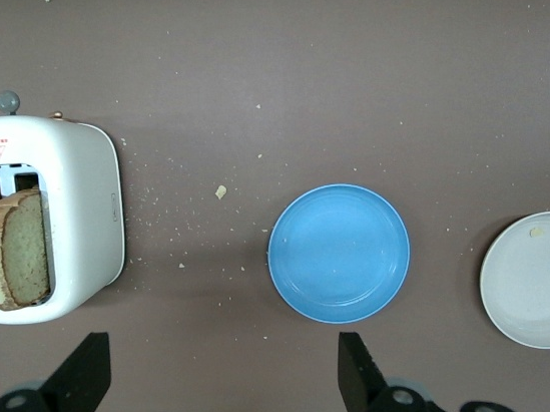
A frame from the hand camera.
Input: Could you work out the full three-part move from my fingertips to the toaster, in cm?
Output: 23.3 centimetres left, 8.2 centimetres up, 23.7 centimetres forward
Input: Measure the gap from the fingertips to the blue plate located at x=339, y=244. (Unit: cm)
Output: 41.7 centimetres
